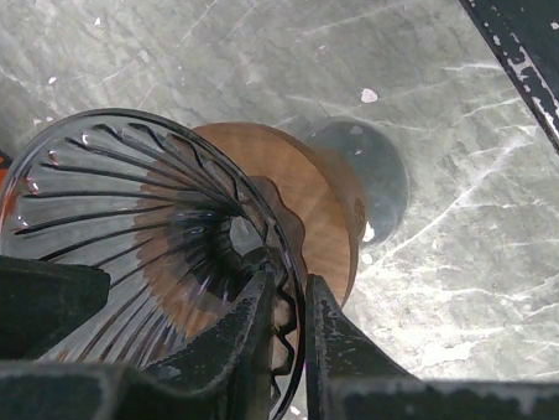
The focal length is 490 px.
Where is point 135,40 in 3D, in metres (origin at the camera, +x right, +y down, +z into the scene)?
(-0.105, -0.124, 0.367)

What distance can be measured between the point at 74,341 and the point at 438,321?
0.737 ft

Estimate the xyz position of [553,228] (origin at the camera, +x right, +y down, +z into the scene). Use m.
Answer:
(0.162, 0.011, 0.273)

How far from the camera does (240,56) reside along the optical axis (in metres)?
0.34

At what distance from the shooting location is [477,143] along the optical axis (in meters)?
0.28

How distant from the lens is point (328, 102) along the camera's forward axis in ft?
1.03

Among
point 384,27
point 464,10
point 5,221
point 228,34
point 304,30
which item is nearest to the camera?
point 5,221

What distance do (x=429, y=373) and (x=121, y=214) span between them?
0.776ft

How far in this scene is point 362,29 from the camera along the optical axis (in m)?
0.30

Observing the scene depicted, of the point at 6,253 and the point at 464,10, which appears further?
the point at 464,10

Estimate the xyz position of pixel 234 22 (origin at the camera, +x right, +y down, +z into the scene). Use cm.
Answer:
(-3.0, -12.5, 33.2)

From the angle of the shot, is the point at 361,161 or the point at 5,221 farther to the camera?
the point at 361,161

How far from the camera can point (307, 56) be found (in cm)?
31.5

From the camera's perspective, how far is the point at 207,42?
343 mm

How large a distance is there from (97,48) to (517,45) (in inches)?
11.74

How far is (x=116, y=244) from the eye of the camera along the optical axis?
0.20 meters

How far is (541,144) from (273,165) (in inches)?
6.93

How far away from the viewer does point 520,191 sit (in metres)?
0.28

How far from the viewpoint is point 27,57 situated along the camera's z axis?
1.359 ft

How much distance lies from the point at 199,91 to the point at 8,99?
19.3cm

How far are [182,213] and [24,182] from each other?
57mm

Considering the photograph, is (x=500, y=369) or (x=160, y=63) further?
(x=160, y=63)

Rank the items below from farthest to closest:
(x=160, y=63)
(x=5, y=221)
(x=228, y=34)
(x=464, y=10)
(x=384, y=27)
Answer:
(x=160, y=63) → (x=228, y=34) → (x=384, y=27) → (x=464, y=10) → (x=5, y=221)
